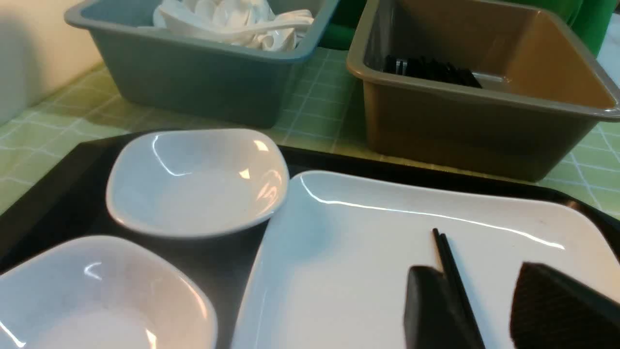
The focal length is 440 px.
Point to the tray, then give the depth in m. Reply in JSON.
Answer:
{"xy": [53, 194], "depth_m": 0.303}

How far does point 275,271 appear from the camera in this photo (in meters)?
0.295

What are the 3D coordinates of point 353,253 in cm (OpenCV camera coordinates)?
(3.2, 5.3, 31.4)

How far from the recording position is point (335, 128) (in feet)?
1.522

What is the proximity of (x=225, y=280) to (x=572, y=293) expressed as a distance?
22.2cm

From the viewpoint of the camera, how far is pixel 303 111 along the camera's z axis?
49.3 centimetres

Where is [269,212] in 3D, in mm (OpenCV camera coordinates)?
(-27, 23, 303)

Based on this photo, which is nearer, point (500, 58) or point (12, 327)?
point (12, 327)

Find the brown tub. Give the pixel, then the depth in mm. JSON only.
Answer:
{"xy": [484, 126], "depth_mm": 380}

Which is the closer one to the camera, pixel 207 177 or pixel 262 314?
pixel 262 314

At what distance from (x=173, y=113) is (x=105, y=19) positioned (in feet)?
0.365

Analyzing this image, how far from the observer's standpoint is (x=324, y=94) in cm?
53.1

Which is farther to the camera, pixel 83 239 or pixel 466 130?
pixel 466 130

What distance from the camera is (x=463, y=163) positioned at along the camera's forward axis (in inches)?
16.45

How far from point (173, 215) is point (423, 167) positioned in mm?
235

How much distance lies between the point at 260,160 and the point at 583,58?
32.3 centimetres

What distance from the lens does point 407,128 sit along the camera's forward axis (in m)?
0.404

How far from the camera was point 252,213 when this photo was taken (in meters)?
0.324

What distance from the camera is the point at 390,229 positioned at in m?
0.337

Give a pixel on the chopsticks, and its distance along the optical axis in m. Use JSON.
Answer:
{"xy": [448, 257], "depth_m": 0.315}

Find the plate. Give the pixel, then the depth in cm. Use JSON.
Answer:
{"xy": [359, 271], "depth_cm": 30.0}
